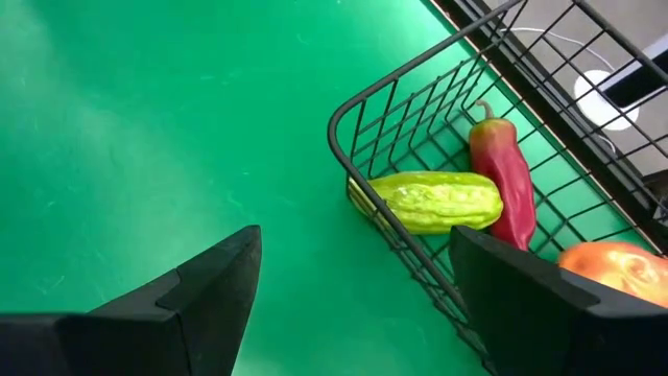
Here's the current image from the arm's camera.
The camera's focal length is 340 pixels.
If I nudge the red chili seen at (501, 171) horizontally to increase its separation from the gripper, does it move right or left? Return JSON.
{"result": "right"}
Would a rule saying the gripper must be to the right of the red chili seen at (501, 171), in the camera's view, be satisfied? Return JSON.
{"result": "no"}
Which of the image's two halves, left or right, should you print if you want the green gourd seen at (438, 201) in the print? Return JSON.
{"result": "right"}
To put the green gourd seen at (438, 201) at the image centre by sliding the object itself, should it move right or left? Return JSON.
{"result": "left"}
